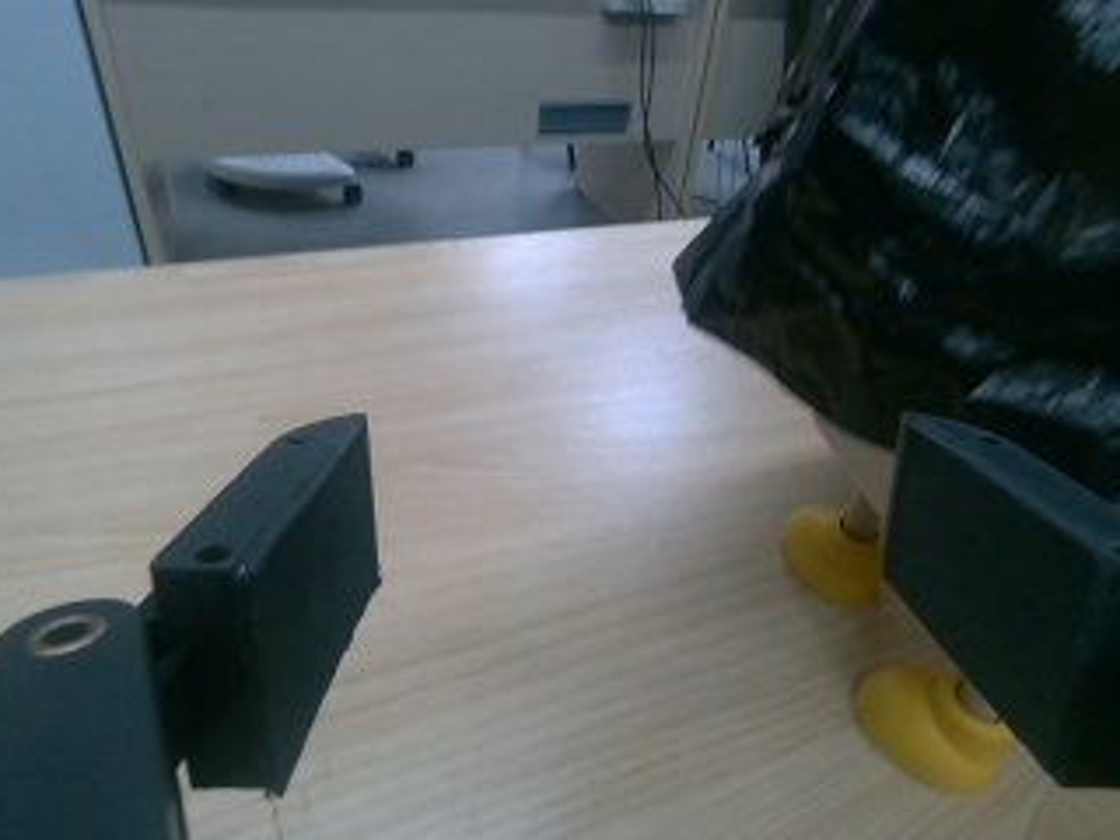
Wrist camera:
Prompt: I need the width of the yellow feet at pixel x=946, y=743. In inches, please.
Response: 1.1 in

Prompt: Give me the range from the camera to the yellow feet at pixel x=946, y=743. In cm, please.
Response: 24.3 cm

